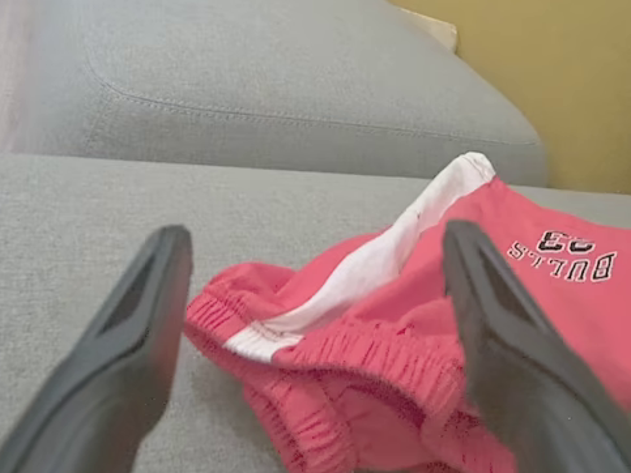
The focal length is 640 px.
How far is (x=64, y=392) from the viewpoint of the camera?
7.5 cm

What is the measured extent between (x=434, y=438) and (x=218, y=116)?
0.421 m

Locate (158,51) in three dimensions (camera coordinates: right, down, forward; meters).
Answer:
(-0.149, -0.176, 0.594)

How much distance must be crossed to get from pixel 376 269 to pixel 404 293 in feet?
0.080

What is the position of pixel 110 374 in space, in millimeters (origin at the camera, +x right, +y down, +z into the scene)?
(-25, 17, 78)

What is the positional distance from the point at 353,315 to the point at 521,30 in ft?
2.547

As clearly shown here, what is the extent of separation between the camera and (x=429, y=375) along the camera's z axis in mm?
194

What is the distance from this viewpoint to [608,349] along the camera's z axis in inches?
10.83

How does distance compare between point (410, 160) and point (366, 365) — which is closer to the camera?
point (366, 365)

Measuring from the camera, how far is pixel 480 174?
0.450 metres

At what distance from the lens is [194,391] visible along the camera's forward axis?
0.239 metres

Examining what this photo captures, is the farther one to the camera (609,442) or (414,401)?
(414,401)

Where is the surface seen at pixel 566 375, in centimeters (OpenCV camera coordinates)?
(2.9, 1.6, 7.5)

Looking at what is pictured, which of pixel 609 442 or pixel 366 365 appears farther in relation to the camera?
pixel 366 365

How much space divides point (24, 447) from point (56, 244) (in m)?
0.239

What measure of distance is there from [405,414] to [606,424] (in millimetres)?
148

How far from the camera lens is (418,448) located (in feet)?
0.705

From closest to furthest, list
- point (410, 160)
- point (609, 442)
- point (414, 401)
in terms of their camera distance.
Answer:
point (609, 442), point (414, 401), point (410, 160)

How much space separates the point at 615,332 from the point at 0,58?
50.97 inches

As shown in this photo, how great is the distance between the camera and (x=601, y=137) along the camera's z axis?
29.72 inches

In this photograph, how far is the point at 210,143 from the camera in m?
0.571

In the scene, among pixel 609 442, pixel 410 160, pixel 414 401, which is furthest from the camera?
pixel 410 160

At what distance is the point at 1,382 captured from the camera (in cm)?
22.0
